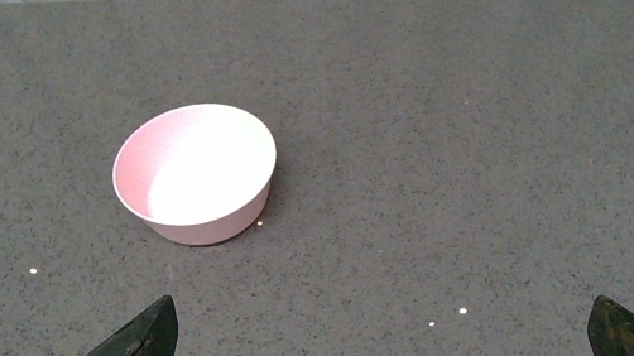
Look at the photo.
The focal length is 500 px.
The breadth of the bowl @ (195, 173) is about twelve centimetres.
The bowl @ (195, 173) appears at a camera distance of forty-three centimetres.
